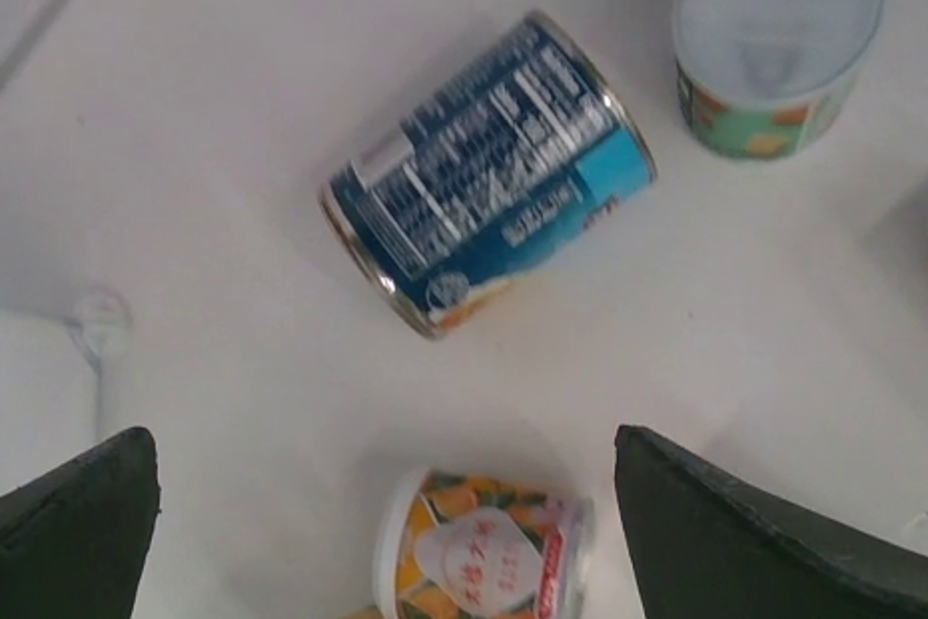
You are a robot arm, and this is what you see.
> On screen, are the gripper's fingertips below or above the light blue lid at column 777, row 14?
Below
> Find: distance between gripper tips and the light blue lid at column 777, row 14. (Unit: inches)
9 inches
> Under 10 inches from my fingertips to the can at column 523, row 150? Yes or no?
Yes
